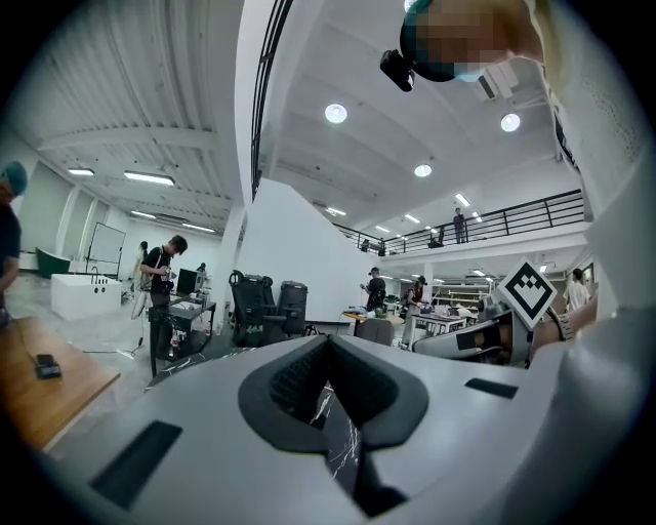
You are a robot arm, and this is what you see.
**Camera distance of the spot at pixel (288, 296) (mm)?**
about 3065 millimeters

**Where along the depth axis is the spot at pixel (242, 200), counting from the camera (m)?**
about 2.629 meters

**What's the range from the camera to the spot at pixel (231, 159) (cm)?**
about 153.7 centimeters

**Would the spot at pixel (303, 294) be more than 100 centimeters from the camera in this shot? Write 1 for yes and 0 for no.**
1

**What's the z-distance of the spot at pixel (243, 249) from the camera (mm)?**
about 3465 millimeters

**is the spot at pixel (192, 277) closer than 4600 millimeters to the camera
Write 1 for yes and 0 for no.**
1

